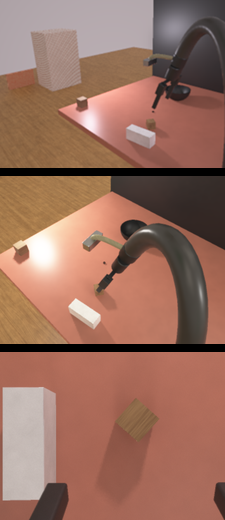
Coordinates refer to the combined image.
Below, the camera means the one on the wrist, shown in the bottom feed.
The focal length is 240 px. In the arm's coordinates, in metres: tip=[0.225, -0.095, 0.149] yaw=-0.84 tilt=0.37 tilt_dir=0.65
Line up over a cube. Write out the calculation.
Cube: pixel (137, 419)
Where the gripper would land: (129, 460)
Offset right in the image ≈ 0.007 m
Offset up in the image ≈ 0.046 m
Image right, in the arm's axes = (cos(yaw), sin(yaw)) = (cos(-0.84), sin(-0.84)) = (0.667, -0.745)
Image up, in the arm's axes = (-sin(yaw), cos(yaw)) = (0.745, 0.667)
Move = offset right * image right + offset up * image up = 0.007 * (0.667, -0.745) + 0.046 * (0.745, 0.667) = (0.039, 0.025) m
Goal = tip + move = (0.225, -0.095) + (0.039, 0.025) = (0.264, -0.070) m
Distance to move = sqrt(0.039^2 + 0.025^2) = 0.046 m
Lined up to begin with (within 0.02 m)? 0.046 >= 0.02, so no
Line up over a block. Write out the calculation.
Block: pixel (28, 442)
Where the gripper would land: (129, 460)
Offset right in the image ≈ -0.098 m
Offset up in the image ≈ 0.026 m
Image right, in the arm's axes = (cos(yaw), sin(yaw)) = (cos(-0.84), sin(-0.84)) = (0.667, -0.745)
Image up, in the arm's axes = (-sin(yaw), cos(yaw)) = (0.745, 0.667)
Move = offset right * image right + offset up * image up = -0.098 * (0.667, -0.745) + 0.026 * (0.745, 0.667) = (-0.046, 0.090) m
Goal = tip + move = (0.225, -0.095) + (-0.046, 0.090) = (0.179, -0.005) m
Distance to move = sqrt((-0.046)^2 + 0.090^2) = 0.101 m
Lined up to begin with (within 0.02 m)? 0.101 >= 0.02, so no
